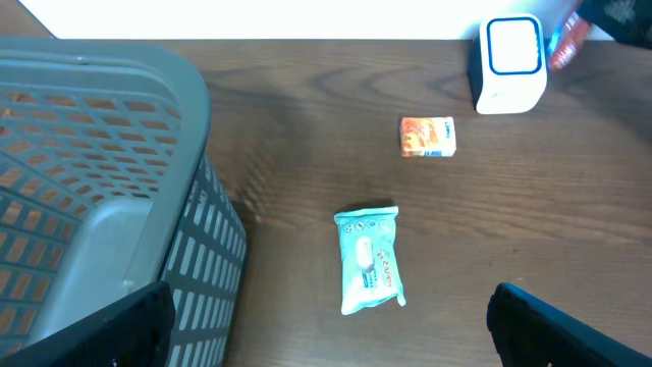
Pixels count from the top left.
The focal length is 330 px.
Which one is closer up, the grey plastic shopping basket or the wipes pack? Answer in a sentence.
Answer:
It looks like the wipes pack is nearer.
From this photo, how wide is the orange box? Roughly is fine. Tell me briefly.
Answer:
The orange box: about 8 cm.
Kindly provide the distance between the grey plastic shopping basket at pixel <118, 218> and the orange box at pixel <426, 132>. Roughly is fine. Tell me briefly.
Answer:
Best guess: 45 cm.
